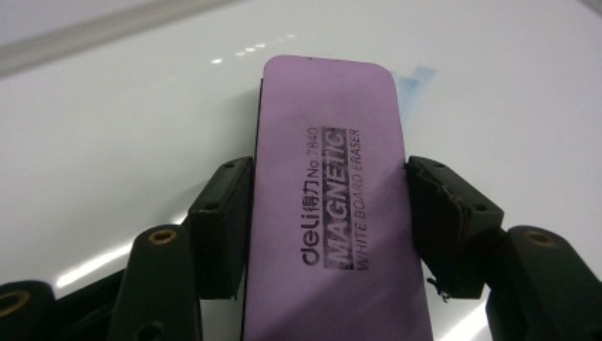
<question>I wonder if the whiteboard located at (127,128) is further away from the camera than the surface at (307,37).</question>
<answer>nope</answer>
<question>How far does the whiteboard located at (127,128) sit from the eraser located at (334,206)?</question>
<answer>9.8 centimetres</answer>
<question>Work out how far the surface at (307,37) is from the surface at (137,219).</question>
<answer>12.1 centimetres</answer>
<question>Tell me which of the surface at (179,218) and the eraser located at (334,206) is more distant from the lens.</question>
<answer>the surface at (179,218)</answer>
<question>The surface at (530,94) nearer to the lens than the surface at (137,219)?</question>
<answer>nope</answer>
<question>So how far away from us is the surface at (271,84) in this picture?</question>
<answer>10.1 centimetres</answer>
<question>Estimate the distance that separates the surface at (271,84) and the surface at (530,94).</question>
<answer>15.1 centimetres</answer>
